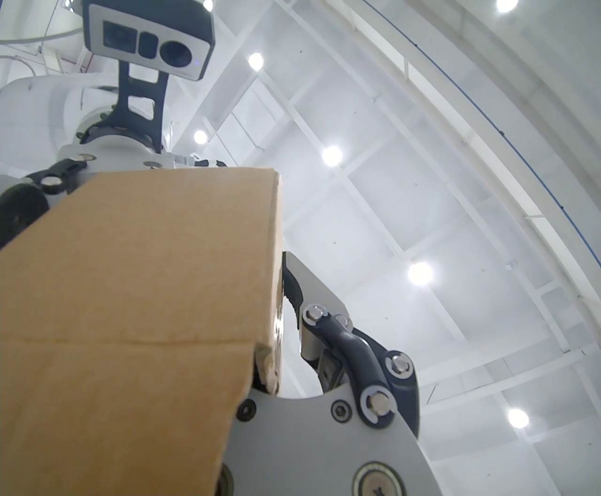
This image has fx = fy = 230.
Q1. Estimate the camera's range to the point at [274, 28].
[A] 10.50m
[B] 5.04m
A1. B

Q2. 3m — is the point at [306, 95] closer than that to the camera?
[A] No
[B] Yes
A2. A

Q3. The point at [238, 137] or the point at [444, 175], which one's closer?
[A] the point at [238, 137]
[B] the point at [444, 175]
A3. B

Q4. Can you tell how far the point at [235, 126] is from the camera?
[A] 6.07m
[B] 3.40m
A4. A

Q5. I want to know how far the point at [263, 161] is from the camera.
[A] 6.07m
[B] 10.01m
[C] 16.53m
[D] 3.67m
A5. A

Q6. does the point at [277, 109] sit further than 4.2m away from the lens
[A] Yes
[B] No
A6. A

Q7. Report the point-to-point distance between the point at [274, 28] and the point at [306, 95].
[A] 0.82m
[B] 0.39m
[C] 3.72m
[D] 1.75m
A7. D

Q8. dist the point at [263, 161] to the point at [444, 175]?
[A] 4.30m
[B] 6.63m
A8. A

